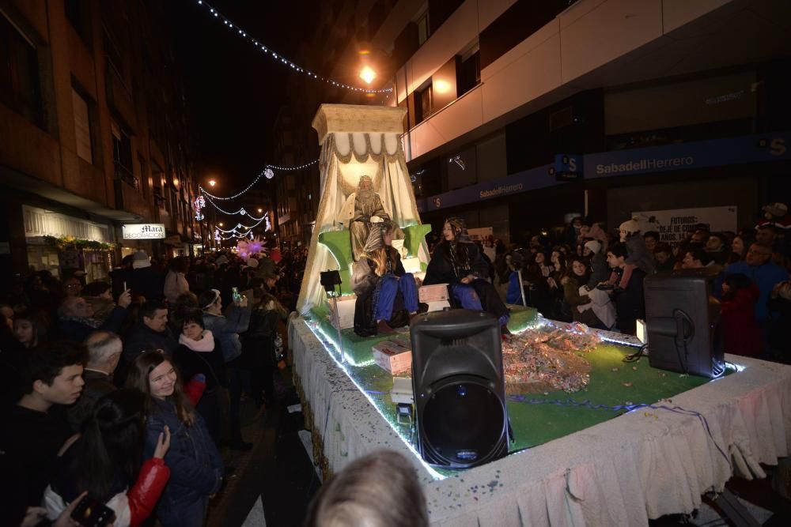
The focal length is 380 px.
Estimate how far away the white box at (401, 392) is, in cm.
282.6
